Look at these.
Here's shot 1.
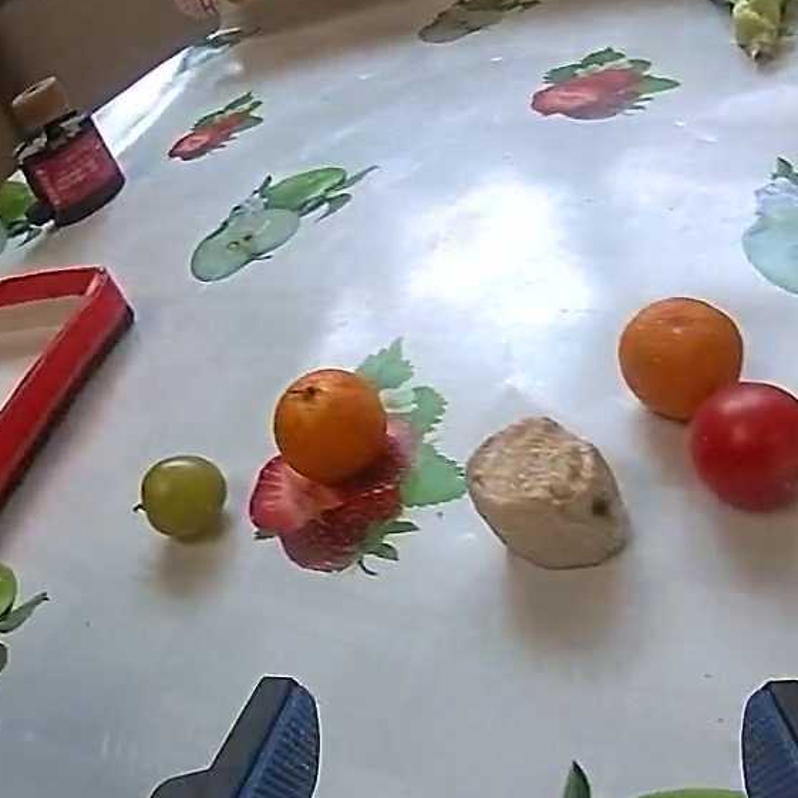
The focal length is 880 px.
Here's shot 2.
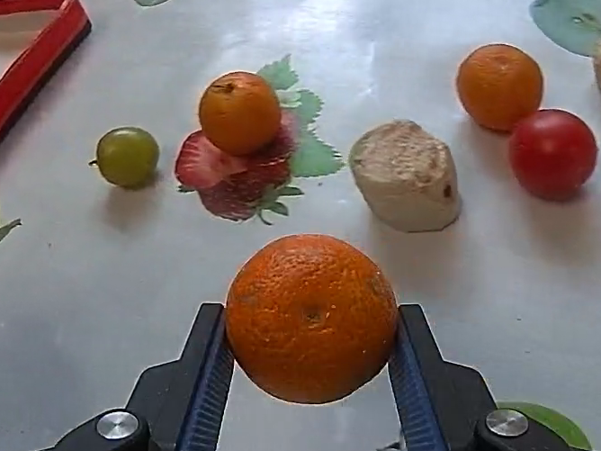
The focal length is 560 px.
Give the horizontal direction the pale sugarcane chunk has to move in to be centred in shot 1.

left

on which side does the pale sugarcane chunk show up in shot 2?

right

